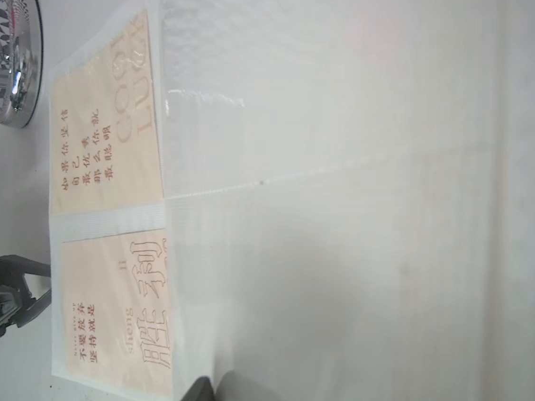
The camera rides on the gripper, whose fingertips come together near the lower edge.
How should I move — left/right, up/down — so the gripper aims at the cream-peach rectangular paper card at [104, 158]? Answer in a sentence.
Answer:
For a straight-on approach to the cream-peach rectangular paper card at [104, 158], shift the end effector 10.3 centimeters left and 2.5 centimeters up.
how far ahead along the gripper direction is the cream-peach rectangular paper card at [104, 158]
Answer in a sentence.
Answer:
Along the tool axis, the cream-peach rectangular paper card at [104, 158] sits beyond the tool tip by 12.2 centimeters.
